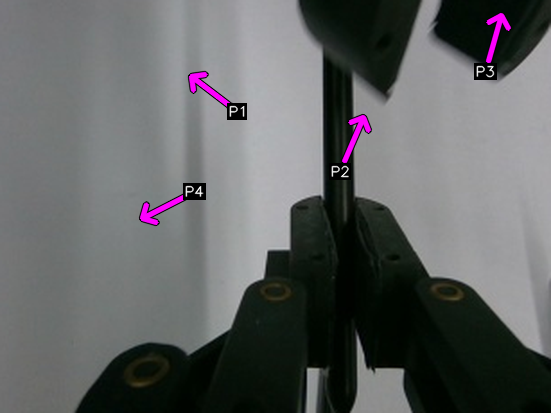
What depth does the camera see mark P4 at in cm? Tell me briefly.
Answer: Roughly 16.6 cm.
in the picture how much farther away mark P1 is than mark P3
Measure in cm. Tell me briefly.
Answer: That's about 10.8 cm.
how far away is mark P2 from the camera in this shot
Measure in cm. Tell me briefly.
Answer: About 21.4 cm from the camera.
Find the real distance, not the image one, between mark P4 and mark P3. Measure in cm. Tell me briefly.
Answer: Best guess: 14.2 cm.
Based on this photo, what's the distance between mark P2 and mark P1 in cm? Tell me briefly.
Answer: It comes to 9.4 cm.
